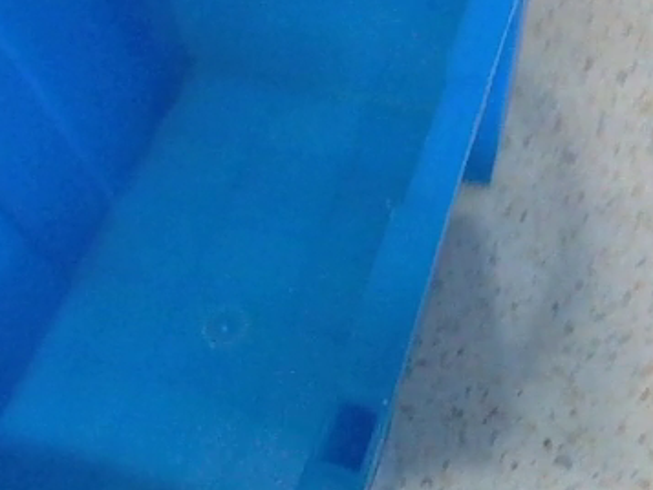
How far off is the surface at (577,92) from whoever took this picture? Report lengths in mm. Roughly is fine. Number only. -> 290
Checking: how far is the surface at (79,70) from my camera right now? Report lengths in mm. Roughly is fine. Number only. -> 245
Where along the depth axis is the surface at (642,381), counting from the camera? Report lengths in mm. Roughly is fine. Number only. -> 231
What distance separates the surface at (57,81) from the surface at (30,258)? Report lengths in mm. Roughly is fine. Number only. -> 58
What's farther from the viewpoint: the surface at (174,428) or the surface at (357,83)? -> surface at (357,83)
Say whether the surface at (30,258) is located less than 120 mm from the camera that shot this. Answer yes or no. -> No.
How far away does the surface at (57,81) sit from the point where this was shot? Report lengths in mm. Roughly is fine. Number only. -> 235
